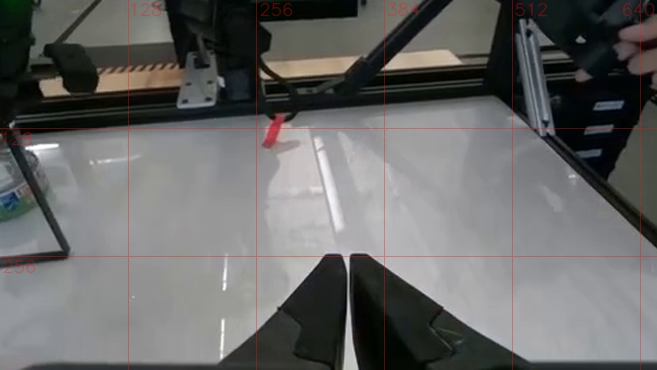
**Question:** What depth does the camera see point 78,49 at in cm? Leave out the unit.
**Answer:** 47.7

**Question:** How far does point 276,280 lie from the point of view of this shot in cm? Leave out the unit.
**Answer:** 36.5

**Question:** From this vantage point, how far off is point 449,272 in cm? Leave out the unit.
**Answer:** 37.7

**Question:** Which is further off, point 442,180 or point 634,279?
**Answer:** point 442,180

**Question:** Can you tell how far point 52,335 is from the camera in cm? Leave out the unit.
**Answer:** 31.8

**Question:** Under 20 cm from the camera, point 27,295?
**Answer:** no

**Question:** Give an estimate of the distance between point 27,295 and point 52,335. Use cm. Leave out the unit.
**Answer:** 5.2

